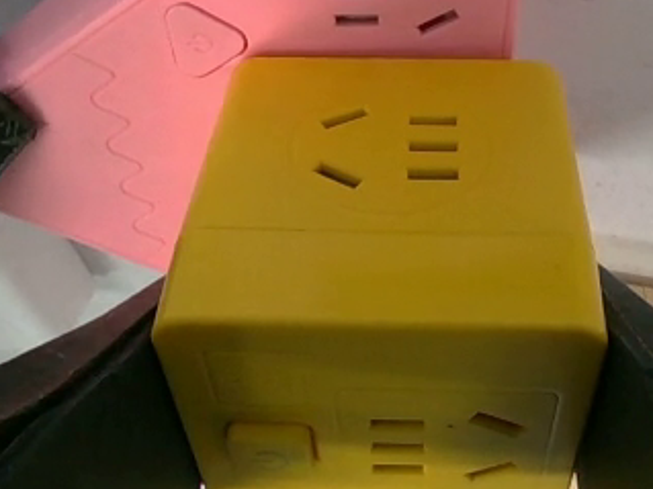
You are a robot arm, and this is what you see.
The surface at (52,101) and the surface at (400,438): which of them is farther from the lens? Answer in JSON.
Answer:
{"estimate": "surface at (52,101)"}
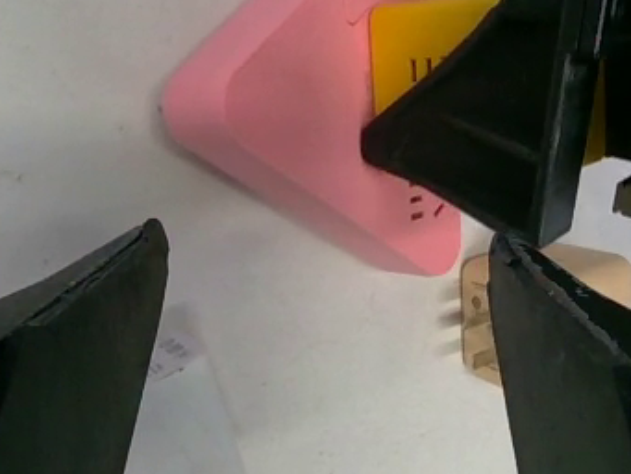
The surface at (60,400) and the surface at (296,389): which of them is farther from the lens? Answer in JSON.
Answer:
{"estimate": "surface at (296,389)"}
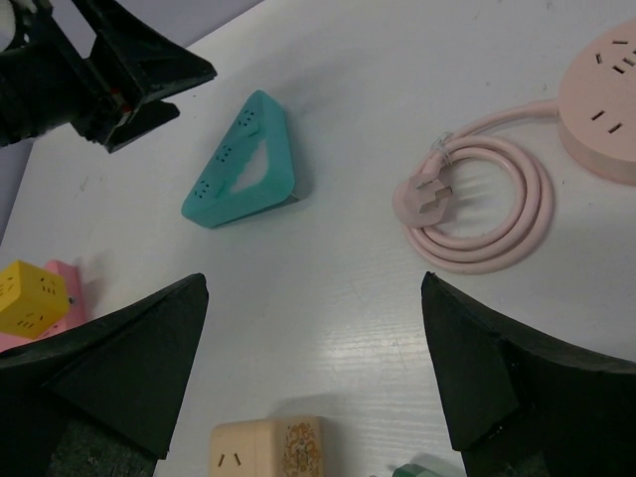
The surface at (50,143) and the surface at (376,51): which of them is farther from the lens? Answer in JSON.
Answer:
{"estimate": "surface at (50,143)"}
